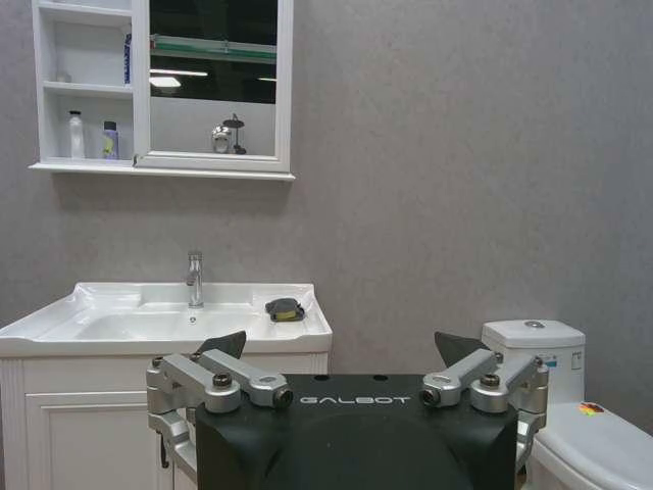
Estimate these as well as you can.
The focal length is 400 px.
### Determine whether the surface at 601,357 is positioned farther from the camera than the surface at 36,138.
yes

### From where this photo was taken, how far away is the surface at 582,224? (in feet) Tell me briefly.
It's about 4.9 feet away.

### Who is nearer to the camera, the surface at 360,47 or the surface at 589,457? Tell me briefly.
The surface at 589,457 is nearer.

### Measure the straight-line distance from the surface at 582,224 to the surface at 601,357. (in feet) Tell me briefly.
Around 1.8 feet, point to point.

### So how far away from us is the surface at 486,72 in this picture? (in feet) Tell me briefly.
4.5 feet, roughly.

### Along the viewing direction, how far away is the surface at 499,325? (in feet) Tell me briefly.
It's 4.7 feet away.

